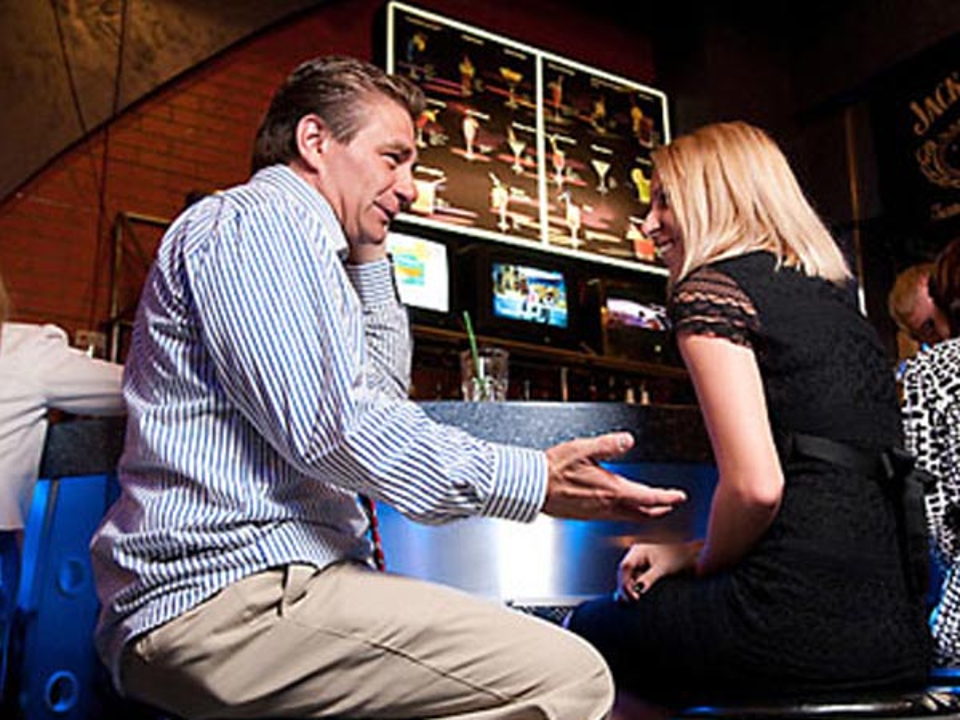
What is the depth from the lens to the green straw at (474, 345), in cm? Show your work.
Opposite edges: (466, 310), (482, 380)
Real span across the line of sight ~ 14.7 cm
Span in pixels = sqrt((482 - 466)**2 + (380 - 310)**2) = 72 px
Focal length ~ 1090 px
Distance from the camera = focal length * real span / span in pixels = 1090 * 14.7 / 72 = 222.5 cm
